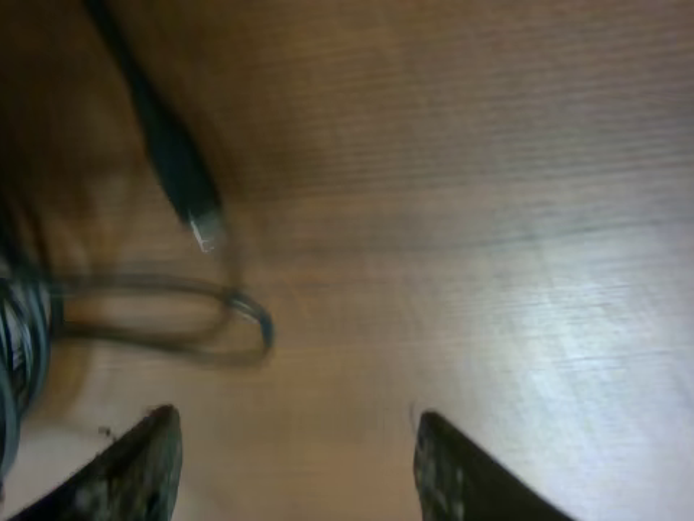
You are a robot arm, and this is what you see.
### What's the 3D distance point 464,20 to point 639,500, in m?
0.175 m.

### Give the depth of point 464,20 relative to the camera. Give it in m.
0.110 m.

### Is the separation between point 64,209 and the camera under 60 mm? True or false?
False.

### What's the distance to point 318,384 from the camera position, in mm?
156 mm.

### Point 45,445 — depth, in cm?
16.9 cm.

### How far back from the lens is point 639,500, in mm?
179 mm.

